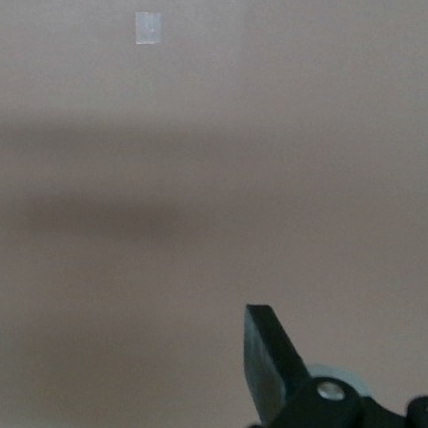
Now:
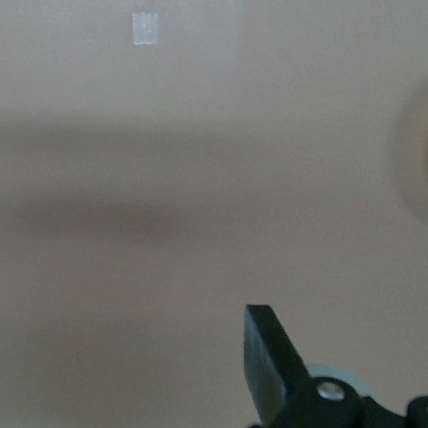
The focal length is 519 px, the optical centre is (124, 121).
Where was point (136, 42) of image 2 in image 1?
[139, 41]
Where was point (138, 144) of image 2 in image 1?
[140, 144]
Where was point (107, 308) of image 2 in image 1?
[109, 308]
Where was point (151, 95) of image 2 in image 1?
[153, 94]
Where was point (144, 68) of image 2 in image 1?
[147, 68]
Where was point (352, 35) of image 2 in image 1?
[356, 35]
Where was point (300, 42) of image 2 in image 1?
[303, 41]
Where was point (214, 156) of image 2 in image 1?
[216, 156]
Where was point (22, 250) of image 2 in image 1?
[23, 249]
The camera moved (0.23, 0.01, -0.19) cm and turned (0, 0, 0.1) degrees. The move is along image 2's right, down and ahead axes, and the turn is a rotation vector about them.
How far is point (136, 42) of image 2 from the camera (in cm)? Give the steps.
Match in image 1: (139, 41)
Lens distortion: small
With the camera's turn undone = (139, 41) rotated by (0, 0, -0.1) degrees = (139, 41)
Disparity in x = 139 - 136 = 3 px, too small to triangulate
Depth by eye ≈ 49.8 cm
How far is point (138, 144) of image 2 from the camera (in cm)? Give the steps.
Match in image 1: (140, 144)
Lens distortion: small
With the camera's turn undone = (140, 144) rotated by (0, 0, -0.1) degrees = (140, 144)
Disparity in x = 140 - 138 = 2 px, too small to triangulate
Depth by eye ≈ 51.3 cm
